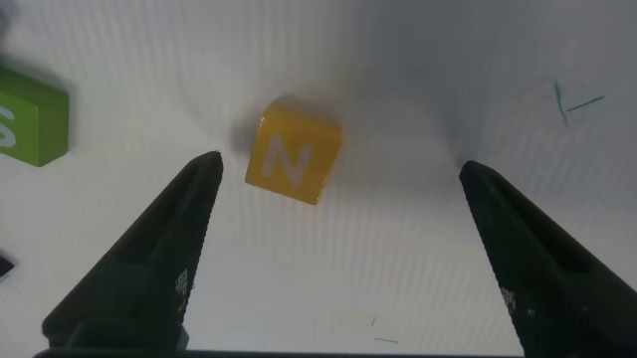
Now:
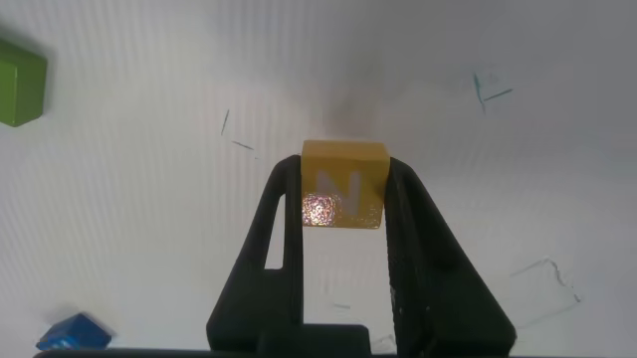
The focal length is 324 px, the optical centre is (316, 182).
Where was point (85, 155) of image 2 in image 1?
[111, 190]
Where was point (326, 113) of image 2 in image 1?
[373, 136]
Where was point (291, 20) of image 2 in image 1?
[330, 32]
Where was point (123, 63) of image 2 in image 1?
[146, 91]
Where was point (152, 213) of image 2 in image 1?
hidden
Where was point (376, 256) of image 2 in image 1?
[430, 289]
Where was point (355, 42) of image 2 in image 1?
[407, 52]
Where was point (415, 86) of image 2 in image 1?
[480, 99]
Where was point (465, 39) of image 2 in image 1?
[544, 40]
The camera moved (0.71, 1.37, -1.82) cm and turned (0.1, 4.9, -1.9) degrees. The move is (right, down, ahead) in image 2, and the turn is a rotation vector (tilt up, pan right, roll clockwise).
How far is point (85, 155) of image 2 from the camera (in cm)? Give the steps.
Match in image 1: (111, 190)
Lens distortion: small
With the camera's turn undone = (111, 190) rotated by (-0.1, -4.9, 1.9) degrees = (70, 183)
Shift in y = 183 − 155 = 28 px
Pixels from centre = 183 − 182 = 1 px
Depth = (focal length × move down − pixels from centre × move ahead) / shift = (324 × 1.37 − 1 × (-1.82)) / 28 = (443.88 − (-1.82)) / 28 = 445.7 / 28 = 15.9 cm
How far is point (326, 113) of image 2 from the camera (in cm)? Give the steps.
Match in image 1: (373, 136)
Lens distortion: small
With the camera's turn undone = (373, 136) rotated by (-0.1, -4.9, 1.9) degrees = (346, 139)
Shift in y = 139 − 113 = 26 px
Pixels from centre = 139 − 182 = -43 px
Depth = (focal length × move down − pixels from centre × move ahead) / shift = (324 × 1.37 − (-43) × (-1.82)) / 26 = (443.88 − 78.26) / 26 = 365.62 / 26 = 14.1 cm
